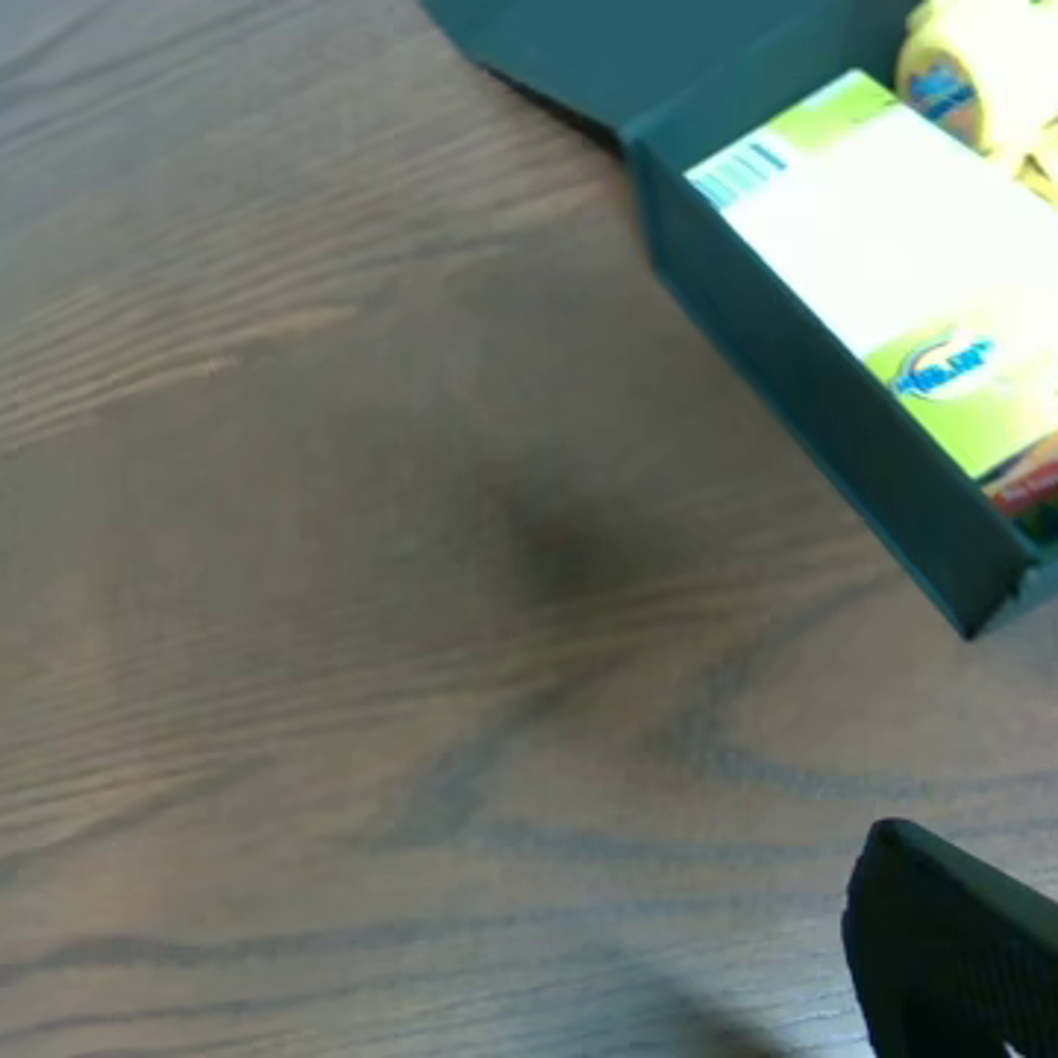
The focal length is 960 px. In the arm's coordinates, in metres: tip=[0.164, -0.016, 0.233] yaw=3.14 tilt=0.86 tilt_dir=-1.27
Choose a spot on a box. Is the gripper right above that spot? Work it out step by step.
Box: pixel (736, 57)
Where the gripper would land: (644, 881)
Offset right in the picture ≈ 0.060 m
Offset up in the picture ≈ 0.264 m
Picture right, in the arm's axes = (cos(yaw), sin(yaw)) = (cos(3.14), sin(3.14)) = (-1.000, 0.002)
Picture up, in the arm's axes = (-sin(yaw), cos(yaw)) = (-0.002, -1.000)
Move = offset right × picture right + offset up × picture up = 0.060 × (-1.000, 0.002) + 0.264 × (-0.002, -1.000) = (-0.061, -0.264) m
New position = tip + move = (0.164, -0.016) + (-0.061, -0.264) = (0.103, -0.280) m
Distance to move = √((-0.061)² + (-0.264)²) = 0.271 m
Lined up (within 0.02 m)? 0.271 ≥ 0.02, so no
